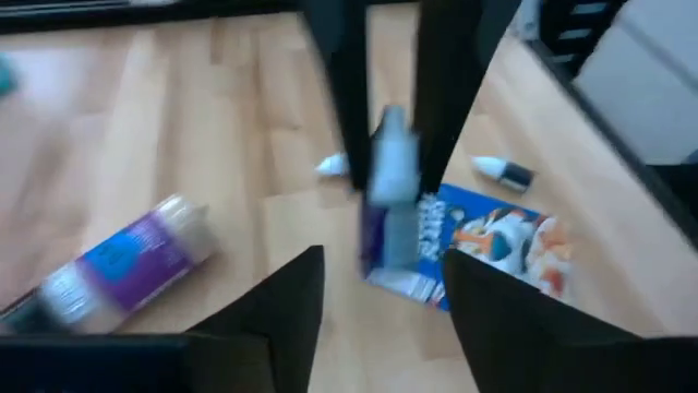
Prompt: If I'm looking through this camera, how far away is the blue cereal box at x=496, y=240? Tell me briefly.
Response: Measured from the camera, the blue cereal box at x=496, y=240 is 22.0 centimeters away.

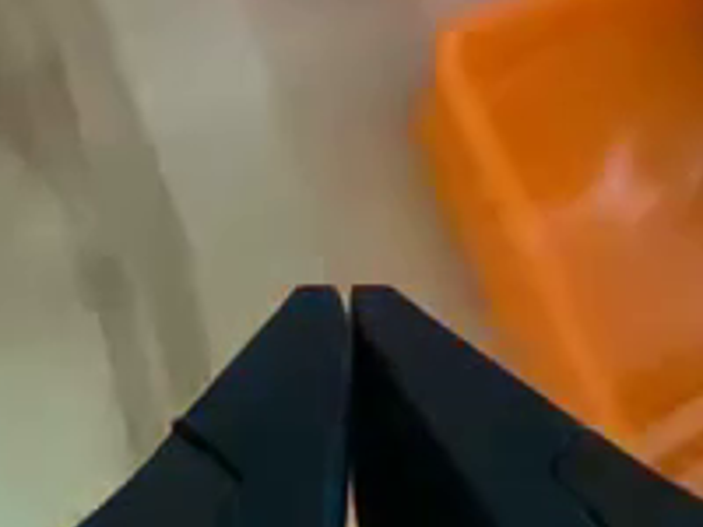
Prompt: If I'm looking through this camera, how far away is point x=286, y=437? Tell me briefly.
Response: Measured from the camera, point x=286, y=437 is 7.5 centimeters away.

